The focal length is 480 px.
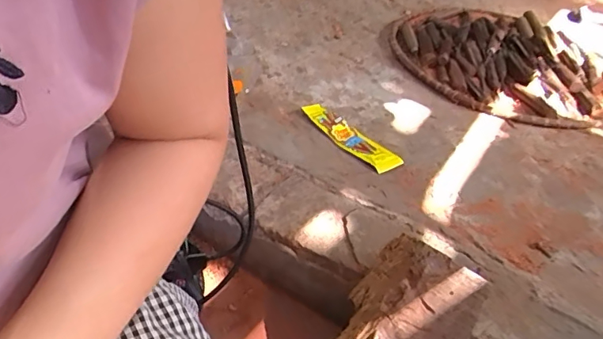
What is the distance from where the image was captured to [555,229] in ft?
2.271

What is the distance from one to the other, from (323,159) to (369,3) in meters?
0.676

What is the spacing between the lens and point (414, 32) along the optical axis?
1.066 metres

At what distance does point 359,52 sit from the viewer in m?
1.014

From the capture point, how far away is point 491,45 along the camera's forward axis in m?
1.044

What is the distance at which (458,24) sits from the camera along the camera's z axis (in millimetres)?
1141

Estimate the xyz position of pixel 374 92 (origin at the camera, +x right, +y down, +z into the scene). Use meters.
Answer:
(0.137, -0.144, 0.904)

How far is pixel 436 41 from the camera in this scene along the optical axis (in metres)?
1.072

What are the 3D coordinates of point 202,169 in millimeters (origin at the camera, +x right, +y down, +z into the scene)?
(-65, 0, 317)

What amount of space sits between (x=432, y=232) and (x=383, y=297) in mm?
155

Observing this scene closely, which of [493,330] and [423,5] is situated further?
[423,5]

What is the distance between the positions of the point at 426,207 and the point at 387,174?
8.1 centimetres

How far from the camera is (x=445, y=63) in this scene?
3.177 ft

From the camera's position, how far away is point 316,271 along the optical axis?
56.3 cm

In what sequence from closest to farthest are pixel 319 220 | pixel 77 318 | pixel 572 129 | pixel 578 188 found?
pixel 77 318, pixel 319 220, pixel 578 188, pixel 572 129

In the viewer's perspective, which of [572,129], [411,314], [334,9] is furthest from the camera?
[334,9]

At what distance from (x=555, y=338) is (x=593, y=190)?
424mm

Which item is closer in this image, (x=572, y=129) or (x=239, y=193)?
(x=239, y=193)

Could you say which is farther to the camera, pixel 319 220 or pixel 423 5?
pixel 423 5

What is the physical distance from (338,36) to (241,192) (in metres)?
0.565

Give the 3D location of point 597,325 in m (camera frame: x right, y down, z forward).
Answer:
(0.314, 0.166, 0.514)

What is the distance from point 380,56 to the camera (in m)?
1.015

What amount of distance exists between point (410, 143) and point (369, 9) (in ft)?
1.773
